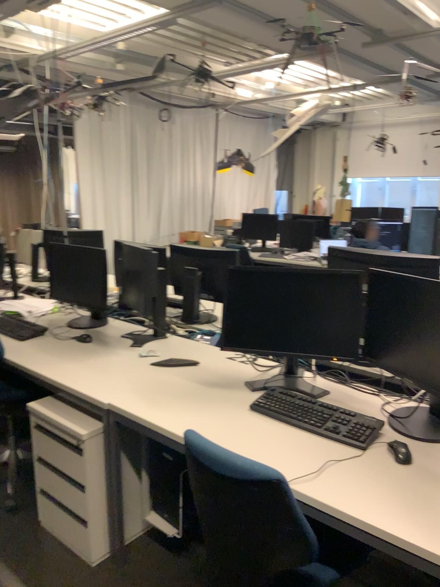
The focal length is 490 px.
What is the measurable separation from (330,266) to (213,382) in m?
0.97

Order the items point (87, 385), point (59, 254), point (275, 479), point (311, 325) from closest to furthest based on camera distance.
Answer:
point (275, 479), point (311, 325), point (87, 385), point (59, 254)

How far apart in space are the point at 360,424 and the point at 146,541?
47.3 inches

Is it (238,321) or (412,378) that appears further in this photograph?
(238,321)

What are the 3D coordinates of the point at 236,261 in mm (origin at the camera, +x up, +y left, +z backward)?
(109, -72, -2076)

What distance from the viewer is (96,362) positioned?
7.68 ft

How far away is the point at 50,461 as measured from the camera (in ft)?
7.04

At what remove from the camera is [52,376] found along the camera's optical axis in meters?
2.18

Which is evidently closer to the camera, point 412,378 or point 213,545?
point 213,545

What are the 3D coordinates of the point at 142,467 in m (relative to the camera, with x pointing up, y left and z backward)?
(-0.77, 0.33, -2.10)

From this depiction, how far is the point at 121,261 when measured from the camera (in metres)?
2.77

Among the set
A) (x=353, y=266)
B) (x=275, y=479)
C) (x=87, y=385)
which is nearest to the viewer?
(x=275, y=479)

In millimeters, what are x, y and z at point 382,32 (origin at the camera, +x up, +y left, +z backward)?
(2062, -1324, -3963)

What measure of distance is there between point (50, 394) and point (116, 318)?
0.78 metres

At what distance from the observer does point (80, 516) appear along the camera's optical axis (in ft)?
6.79

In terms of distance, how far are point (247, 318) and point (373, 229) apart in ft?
10.7

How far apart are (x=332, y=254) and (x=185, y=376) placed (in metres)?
1.07

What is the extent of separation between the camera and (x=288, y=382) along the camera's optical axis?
6.82ft

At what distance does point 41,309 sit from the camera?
3158mm

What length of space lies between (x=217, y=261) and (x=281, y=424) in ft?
4.15

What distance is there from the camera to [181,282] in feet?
10.0

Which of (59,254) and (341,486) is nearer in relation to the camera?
(341,486)

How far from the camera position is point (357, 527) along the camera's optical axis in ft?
4.01
